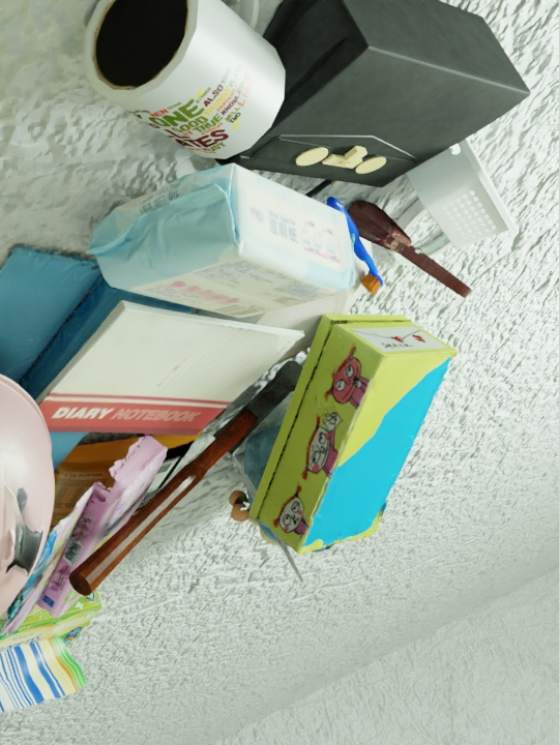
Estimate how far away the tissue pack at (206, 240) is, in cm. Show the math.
Edges: (104, 279), (343, 214)
True span parallel to the image plane ≈ 17.1 cm
Span in pixels = √((343 − 104)² + (279 − 214)²) = 248 px
Focal length ≈ 950 px
Depth = focal length × true span / span in pixels = 950 × 17.1 / 248 = 65.5 cm
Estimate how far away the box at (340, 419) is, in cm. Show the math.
Edges: (399, 316), (293, 549)
True span parallel to the image plane ≈ 24.3 cm
Span in pixels = √((399 − 293)² + (549 − 316)²) = 256 px
Depth = focal length × true span / span in pixels = 950 × 24.3 / 256 = 90.2 cm
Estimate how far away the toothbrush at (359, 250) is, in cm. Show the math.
Edges: (330, 196), (377, 290)
True span parallel to the image plane ≈ 8.6 cm
Span in pixels = √((377 − 330)² + (290 − 196)²) = 105 px
Depth = focal length × true span / span in pixels = 950 × 8.6 / 105 = 77.8 cm
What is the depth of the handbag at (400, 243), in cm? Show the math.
Edges: (355, 200), (463, 297)
True span parallel to the image plane ≈ 11.7 cm
Span in pixels = √((463 − 355)² + (297 − 200)²) = 145 px
Depth = focal length × true span / span in pixels = 950 × 11.7 / 145 = 76.7 cm
